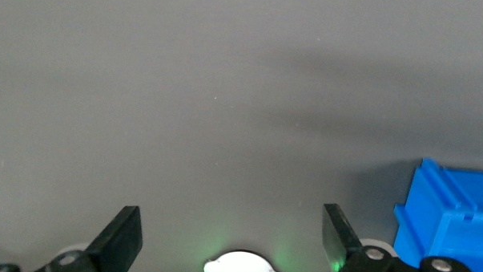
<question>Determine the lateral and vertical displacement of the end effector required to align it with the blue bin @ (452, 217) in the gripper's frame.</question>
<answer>Right 30.9 cm, then down 12.6 cm.</answer>
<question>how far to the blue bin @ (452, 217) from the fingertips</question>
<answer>44.0 cm.</answer>
